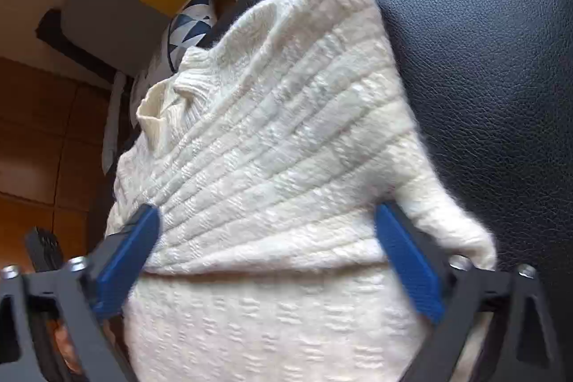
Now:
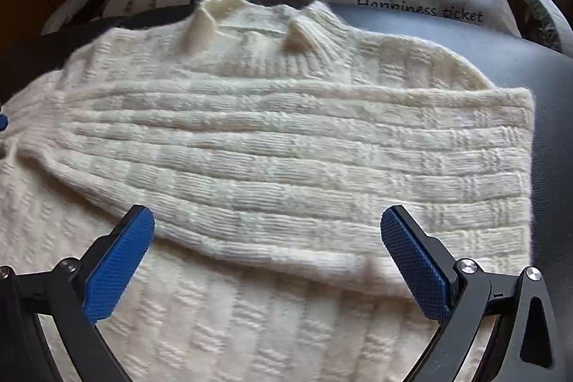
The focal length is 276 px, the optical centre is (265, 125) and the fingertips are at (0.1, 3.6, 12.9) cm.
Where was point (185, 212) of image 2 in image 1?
[172, 254]
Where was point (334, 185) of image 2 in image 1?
[219, 198]
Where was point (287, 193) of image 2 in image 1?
[201, 218]
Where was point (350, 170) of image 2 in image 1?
[223, 181]
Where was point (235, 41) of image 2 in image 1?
[165, 122]
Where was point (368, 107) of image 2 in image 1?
[223, 120]
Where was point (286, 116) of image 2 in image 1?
[189, 165]
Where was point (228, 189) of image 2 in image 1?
[181, 230]
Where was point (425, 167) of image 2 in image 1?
[263, 145]
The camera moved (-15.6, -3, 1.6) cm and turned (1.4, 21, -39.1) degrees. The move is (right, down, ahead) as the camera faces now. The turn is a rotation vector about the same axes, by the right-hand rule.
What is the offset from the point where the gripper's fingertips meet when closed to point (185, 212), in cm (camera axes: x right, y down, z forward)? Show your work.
In image 1: (172, 254)
Lens distortion: too large to triangulate
Depth ≈ 14.1 cm
Right of the camera ≈ -4.4 cm
Down from the camera ≈ 4.7 cm
From the fingertips = (right, down, depth) − fingertips = (-4.4, 4.7, 14.1) − (0.1, 3.6, 12.9) = (-4.5, 1.1, 1.2) cm
Between the fingers? maybe
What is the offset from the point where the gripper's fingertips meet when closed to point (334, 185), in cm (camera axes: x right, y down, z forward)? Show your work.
In image 1: (219, 198)
Lens distortion: small
With the camera's turn undone = (219, 198) rotated by (-1.4, -21, 39.1) degrees = (62, 127)
Disparity in x = 62 − 334 = -272 px
Pixels from centre = 62 − 265 = -203 px
Depth = (focal length × move right − pixels from centre × move ahead) / disparity = (276 × (-15.6) − (-203) × 1.6) / (-272) = (-4305.6 − (-324.8)) / (-272) = -3980.8 / (-272) = 14.6 cm
Right of the camera ≈ 3.8 cm
Down from the camera ≈ 3.3 cm
From the fingertips = (right, down, depth) − fingertips = (3.8, 3.3, 14.6) − (0.1, 3.6, 12.9) = (3.7, -0.3, 1.7) cm
Between the fingers? no
